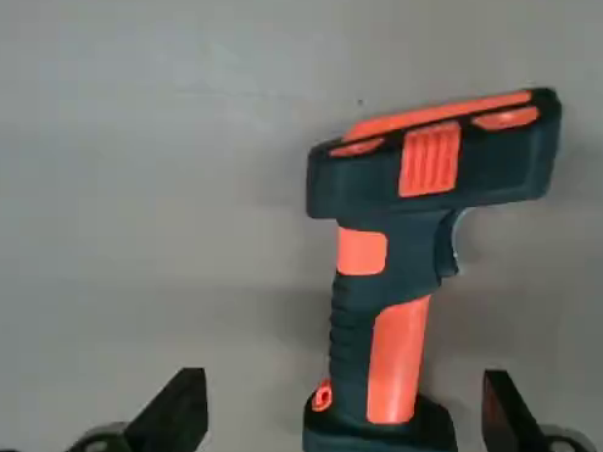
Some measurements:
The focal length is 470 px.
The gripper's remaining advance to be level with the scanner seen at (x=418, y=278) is 2 inches.
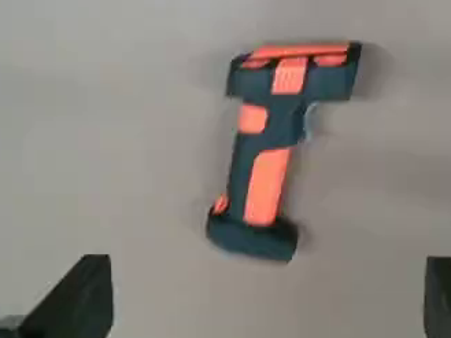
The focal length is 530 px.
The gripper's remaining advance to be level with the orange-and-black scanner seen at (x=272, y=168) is 11 inches.
